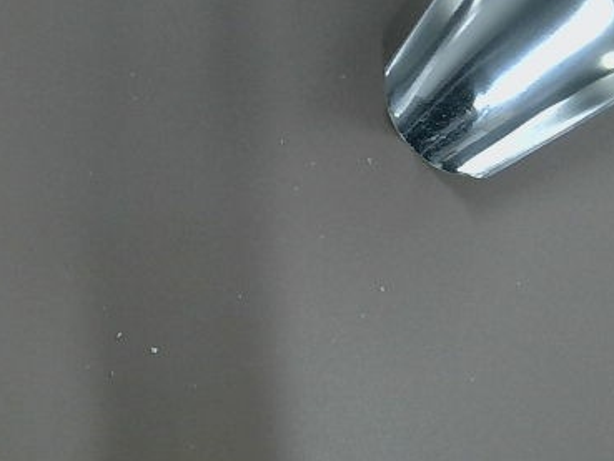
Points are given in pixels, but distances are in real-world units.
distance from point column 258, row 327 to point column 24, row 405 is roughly 128 millimeters
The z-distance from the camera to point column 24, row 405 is 389 millimeters.
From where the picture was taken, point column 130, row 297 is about 384 millimeters away.
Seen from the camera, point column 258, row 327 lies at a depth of 381 millimeters.
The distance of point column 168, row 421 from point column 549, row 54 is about 252 millimeters.
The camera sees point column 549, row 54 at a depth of 346 millimeters.
